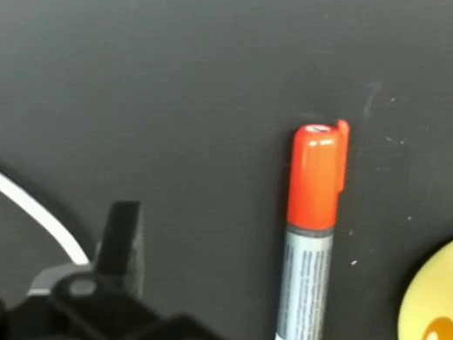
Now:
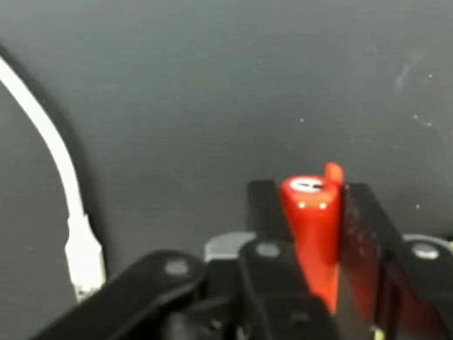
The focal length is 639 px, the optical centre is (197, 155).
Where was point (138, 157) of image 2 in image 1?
[144, 231]
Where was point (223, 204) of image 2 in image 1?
[231, 256]
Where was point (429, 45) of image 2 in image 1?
[386, 73]
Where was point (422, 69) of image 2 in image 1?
[384, 95]
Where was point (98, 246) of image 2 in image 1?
hidden
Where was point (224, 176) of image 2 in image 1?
[226, 231]
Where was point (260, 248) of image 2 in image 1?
on the gripper
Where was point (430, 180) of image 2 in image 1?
[415, 191]
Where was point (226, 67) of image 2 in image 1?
[206, 133]
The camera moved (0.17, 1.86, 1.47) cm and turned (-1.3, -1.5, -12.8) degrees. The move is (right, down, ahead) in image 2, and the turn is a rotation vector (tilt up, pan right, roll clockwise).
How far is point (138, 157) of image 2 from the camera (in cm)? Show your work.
Same point in image 1: (144, 231)
Lens distortion: small
Corrected for the turn = (144, 231) rotated by (1.3, 1.5, 12.8) degrees = (147, 205)
Disparity in y = 205 − 157 = 48 px
Pixels from centre = 205 − 155 = 50 px
Depth = (focal length × move down − pixels from centre × move ahead) ÷ disparity = (639 × 1.86 − 50 × 1.47) ÷ 48 = (1188.54 − 73.5) ÷ 48 = 1115.04 ÷ 48 = 23.2 cm
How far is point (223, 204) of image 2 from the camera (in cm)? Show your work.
Same point in image 1: (231, 256)
Lens distortion: small
Corrected for the turn = (231, 256) rotated by (1.3, 1.5, 12.8) degrees = (226, 248)
Disparity in y = 248 − 204 = 44 px
Pixels from centre = 248 − 155 = 93 px
Depth = (focal length × move down − pixels from centre × move ahead) ÷ disparity = (639 × 1.86 − 93 × 1.47) ÷ 44 = (1188.54 − 136.71) ÷ 44 = 1051.83 ÷ 44 = 23.9 cm
